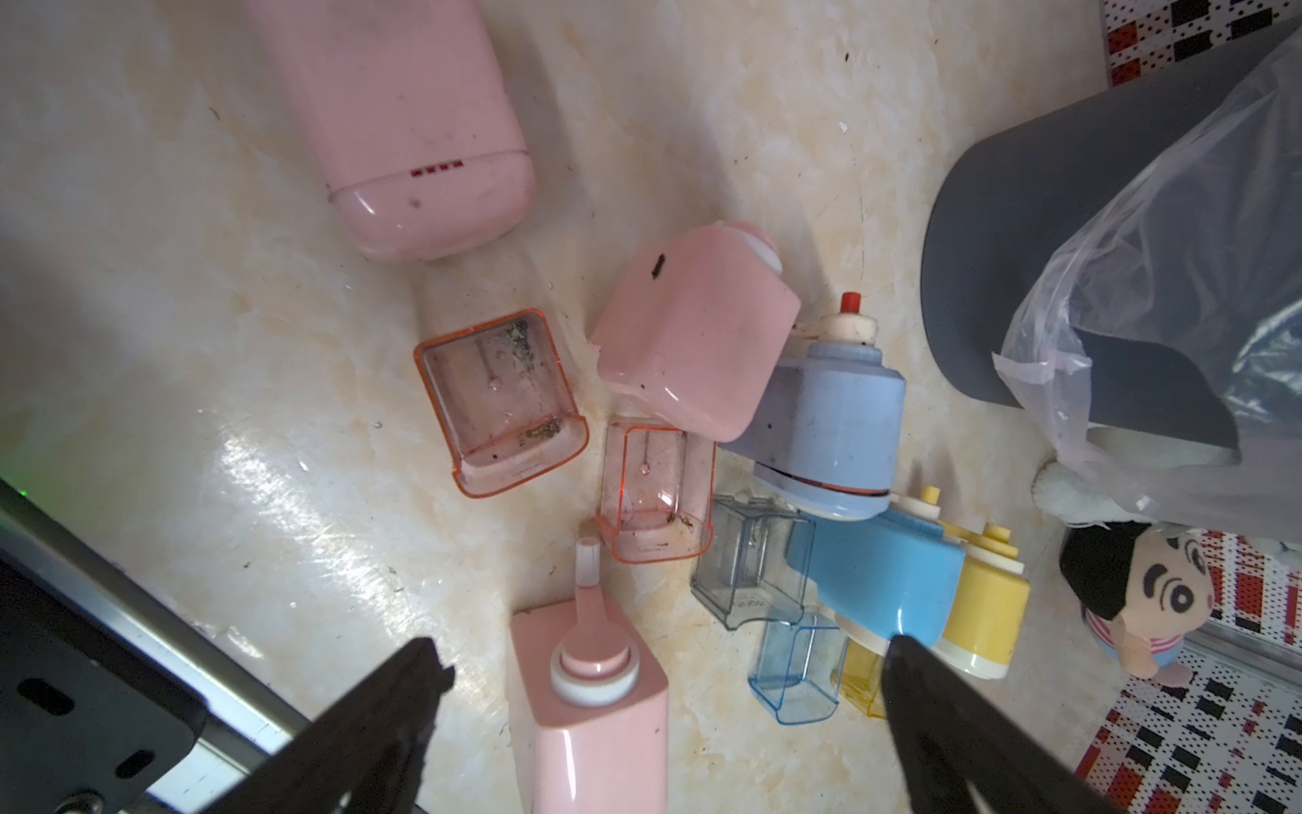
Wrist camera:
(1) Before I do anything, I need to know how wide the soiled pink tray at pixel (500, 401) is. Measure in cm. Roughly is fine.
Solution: ~6 centimetres.
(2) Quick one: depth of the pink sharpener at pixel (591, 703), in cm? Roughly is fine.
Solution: ~17 centimetres.
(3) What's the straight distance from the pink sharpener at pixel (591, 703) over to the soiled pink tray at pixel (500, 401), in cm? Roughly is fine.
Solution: ~12 centimetres.
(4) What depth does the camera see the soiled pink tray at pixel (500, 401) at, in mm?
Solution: ~211 millimetres.
